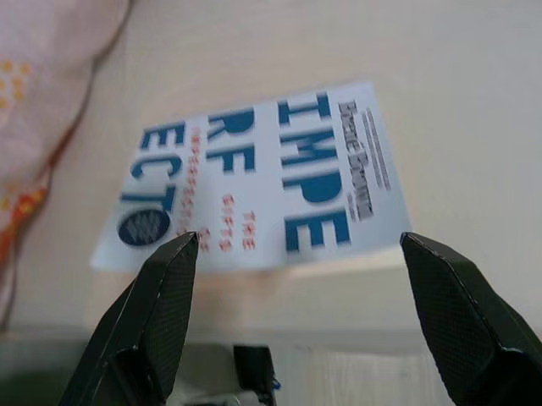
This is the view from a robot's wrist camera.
Question: Compute the depth of the book seen at (x=262, y=189) in camera coordinates.
Answer: I'd estimate 26.1 centimeters.

Question: If I'm looking through this camera, how far away is the spot at pixel (x=302, y=206)?
Answer: Somewhere near 25.4 centimeters.

Question: The spot at pixel (x=368, y=326) is how far from the camera?
Answer: Close to 23.6 centimeters.

Question: How far off is the spot at pixel (x=61, y=133) from the book seen at (x=262, y=189)?
Answer: They're about 18.9 centimeters apart.

Question: which one closer to camera, the spot at pixel (x=201, y=45) or the spot at pixel (x=268, y=325)?
Answer: Pretty sure it's the spot at pixel (x=268, y=325).

